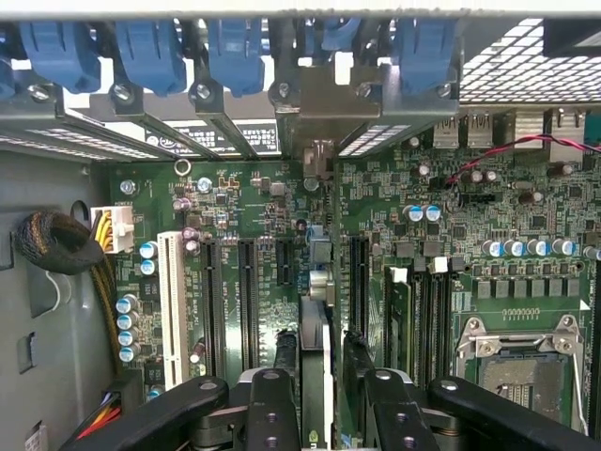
Q: depth of the surface at x=115, y=191
(a) 10.2 centimetres (b) 20.0 centimetres
A: b
Q: Quick check: how far is the surface at x=531, y=184 from the surface at x=453, y=69?
(a) 14.8 centimetres (b) 5.0 centimetres (c) 8.6 centimetres
A: a
Q: If I'm looking through this camera, how far away is the surface at x=142, y=196?
(a) 20.1 centimetres (b) 10.4 centimetres (c) 38.8 centimetres (d) 74.9 centimetres
A: a
Q: distance from camera to the surface at x=383, y=218?
(a) 33.2 centimetres (b) 12.7 centimetres (c) 20.6 centimetres (d) 53.7 centimetres
A: c
Q: Which has the lower depth value, the surface at x=453, y=69 or the surface at x=531, y=184?
(a) the surface at x=531, y=184 (b) the surface at x=453, y=69
A: b
Q: Report the depth value at the surface at x=121, y=395.
(a) 9.1 centimetres (b) 18.8 centimetres
A: b
Q: please estimate depth for the surface at x=543, y=330
(a) 21.3 centimetres (b) 5.5 centimetres (c) 10.8 centimetres (d) 41.9 centimetres
A: a
Q: Report the point-to-point distance between the surface at x=543, y=330 and the surface at x=142, y=196.
(a) 24.0 centimetres (b) 13.1 centimetres
A: a
